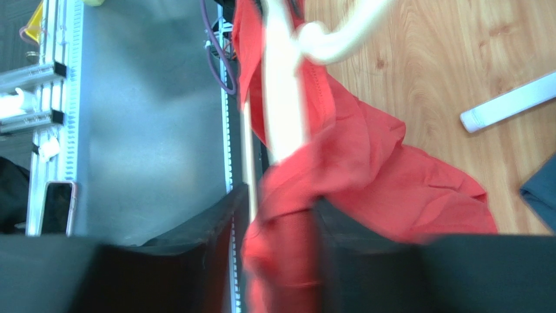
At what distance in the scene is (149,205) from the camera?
0.52 metres

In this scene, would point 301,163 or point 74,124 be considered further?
point 74,124

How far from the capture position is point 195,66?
532 millimetres

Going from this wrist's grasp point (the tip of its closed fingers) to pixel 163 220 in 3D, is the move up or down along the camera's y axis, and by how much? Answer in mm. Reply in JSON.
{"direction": "down", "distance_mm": 100}

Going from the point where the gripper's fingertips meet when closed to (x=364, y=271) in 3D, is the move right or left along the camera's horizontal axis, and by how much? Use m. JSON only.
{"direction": "right", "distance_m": 0.016}

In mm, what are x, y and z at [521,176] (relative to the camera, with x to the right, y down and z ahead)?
(328, 28, 368)

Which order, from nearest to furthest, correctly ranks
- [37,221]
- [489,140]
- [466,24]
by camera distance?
[489,140] < [466,24] < [37,221]

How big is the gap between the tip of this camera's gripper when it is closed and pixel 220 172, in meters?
0.35

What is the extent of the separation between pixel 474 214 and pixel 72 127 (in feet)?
2.40

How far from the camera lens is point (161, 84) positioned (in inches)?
21.50

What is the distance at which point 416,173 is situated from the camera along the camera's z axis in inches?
13.09

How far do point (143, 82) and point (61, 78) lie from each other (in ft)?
0.73

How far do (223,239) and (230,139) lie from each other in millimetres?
402

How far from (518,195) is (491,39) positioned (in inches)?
8.82

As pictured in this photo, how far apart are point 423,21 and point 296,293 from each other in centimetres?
47.0

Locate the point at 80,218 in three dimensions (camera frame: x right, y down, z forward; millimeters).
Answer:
(-388, 126, 556)

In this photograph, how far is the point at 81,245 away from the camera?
0.03 m

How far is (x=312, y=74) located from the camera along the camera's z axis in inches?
5.07

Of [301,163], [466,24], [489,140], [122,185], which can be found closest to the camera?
[301,163]

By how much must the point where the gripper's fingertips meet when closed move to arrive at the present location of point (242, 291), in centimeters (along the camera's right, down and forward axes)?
(-5.1, 19.9, 29.4)

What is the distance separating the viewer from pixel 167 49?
556 millimetres

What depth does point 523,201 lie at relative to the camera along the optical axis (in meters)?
0.36

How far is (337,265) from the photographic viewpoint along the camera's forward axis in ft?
0.21

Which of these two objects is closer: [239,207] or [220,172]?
[239,207]

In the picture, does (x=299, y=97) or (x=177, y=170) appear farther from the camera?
(x=177, y=170)

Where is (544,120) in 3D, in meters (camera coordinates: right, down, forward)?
(0.359, -0.047, 0.370)

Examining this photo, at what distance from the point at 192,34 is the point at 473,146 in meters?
0.52
